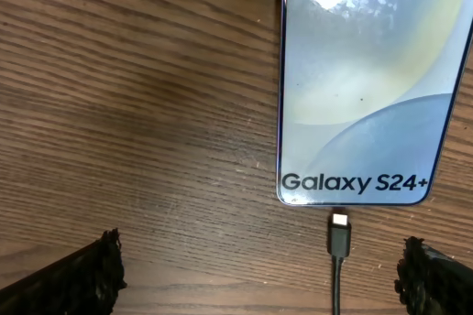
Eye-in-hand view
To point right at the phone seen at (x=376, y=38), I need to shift 4.5 cm to the right and 6.0 cm up.
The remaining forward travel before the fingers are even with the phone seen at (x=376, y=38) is 5.4 cm.
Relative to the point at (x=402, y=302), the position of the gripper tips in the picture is higher.
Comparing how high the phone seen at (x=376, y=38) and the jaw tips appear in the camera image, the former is higher.
